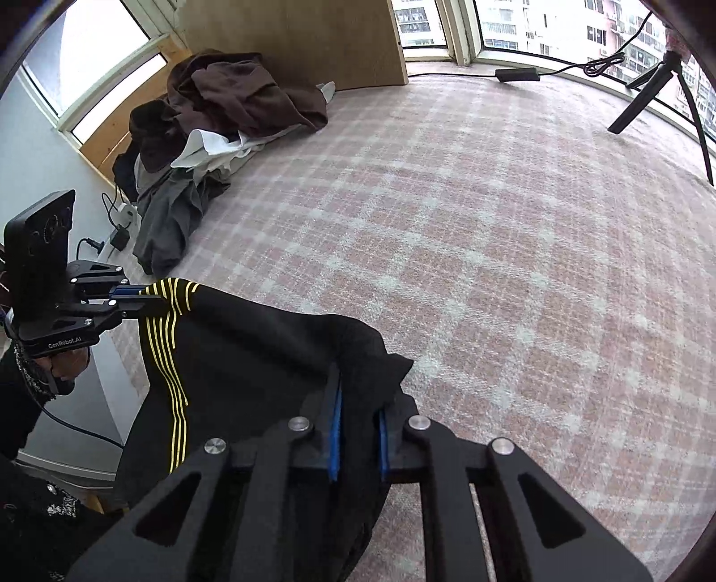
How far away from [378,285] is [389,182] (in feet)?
0.333

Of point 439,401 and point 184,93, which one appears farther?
point 184,93

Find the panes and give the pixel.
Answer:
[559, 27]

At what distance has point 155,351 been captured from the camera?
0.174 m

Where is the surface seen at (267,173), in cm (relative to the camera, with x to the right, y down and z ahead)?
(-11.3, -15.3, 30.3)

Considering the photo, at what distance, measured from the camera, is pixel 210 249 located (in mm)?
270

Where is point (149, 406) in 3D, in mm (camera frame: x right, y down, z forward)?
(-190, 100, 180)

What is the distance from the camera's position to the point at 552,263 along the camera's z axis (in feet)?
0.471

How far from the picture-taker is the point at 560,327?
126 millimetres

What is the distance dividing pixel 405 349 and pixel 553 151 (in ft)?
0.757

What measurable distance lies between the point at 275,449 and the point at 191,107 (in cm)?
44.8

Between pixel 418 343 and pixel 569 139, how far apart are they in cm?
26.2

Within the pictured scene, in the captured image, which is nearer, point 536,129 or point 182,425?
point 182,425

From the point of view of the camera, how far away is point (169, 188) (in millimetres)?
264

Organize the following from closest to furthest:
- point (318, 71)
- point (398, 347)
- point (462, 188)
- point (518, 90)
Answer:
point (398, 347) → point (462, 188) → point (518, 90) → point (318, 71)

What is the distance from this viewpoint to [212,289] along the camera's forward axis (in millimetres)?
165

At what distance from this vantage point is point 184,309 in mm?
169

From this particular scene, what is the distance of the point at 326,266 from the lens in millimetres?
201
